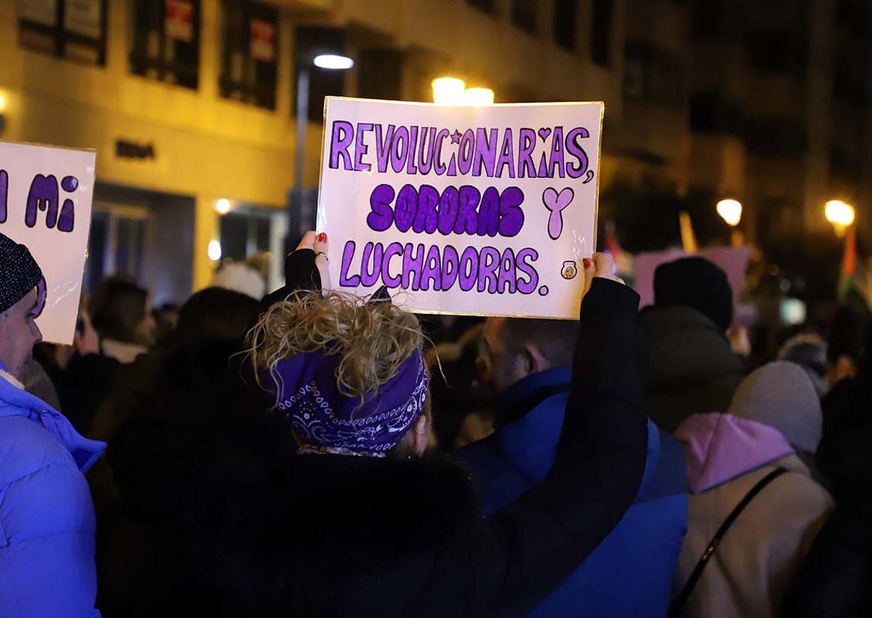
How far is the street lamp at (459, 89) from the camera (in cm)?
761.3
